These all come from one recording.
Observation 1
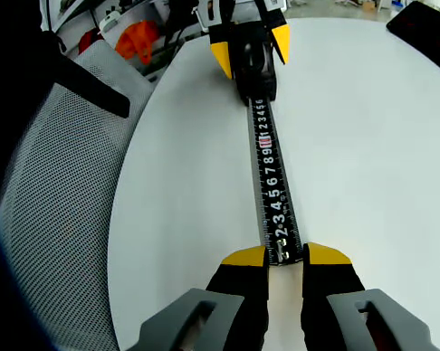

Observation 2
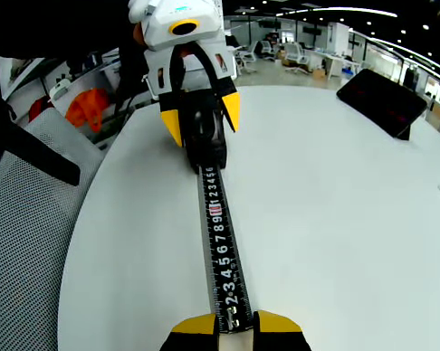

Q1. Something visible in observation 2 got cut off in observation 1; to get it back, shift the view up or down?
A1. up

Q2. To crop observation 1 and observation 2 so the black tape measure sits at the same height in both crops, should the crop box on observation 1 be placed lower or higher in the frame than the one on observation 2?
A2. higher

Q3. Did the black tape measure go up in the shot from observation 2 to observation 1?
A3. yes

